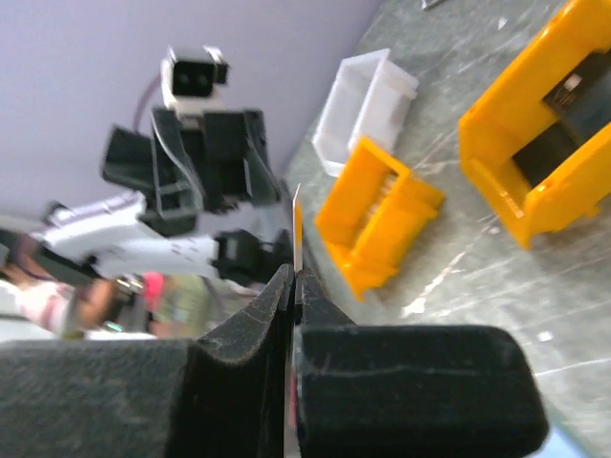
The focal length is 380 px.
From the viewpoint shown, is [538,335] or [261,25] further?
[261,25]

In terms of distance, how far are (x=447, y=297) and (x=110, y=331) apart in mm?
1538

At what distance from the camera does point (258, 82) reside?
0.778m

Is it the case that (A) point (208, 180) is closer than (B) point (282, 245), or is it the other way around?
(A) point (208, 180)

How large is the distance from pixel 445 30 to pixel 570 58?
253 mm

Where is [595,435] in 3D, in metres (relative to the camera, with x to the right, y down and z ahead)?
(0.207, 0.153, 0.272)

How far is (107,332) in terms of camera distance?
1.534 metres

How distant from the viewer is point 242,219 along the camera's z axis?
3.241ft

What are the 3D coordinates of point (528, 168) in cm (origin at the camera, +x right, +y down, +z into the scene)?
(21.3, -5.7, 36.8)

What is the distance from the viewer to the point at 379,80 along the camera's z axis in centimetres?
50.5

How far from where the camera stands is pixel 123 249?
600mm

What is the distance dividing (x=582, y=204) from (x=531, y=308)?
0.100 metres

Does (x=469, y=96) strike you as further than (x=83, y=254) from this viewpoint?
No

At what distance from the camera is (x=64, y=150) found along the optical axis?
76.5 cm

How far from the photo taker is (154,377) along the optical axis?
3.3cm

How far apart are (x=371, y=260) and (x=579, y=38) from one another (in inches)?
11.36

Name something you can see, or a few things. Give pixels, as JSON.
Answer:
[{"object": "card", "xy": [296, 224]}, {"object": "white bin", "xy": [364, 99]}]

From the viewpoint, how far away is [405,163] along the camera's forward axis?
528 millimetres
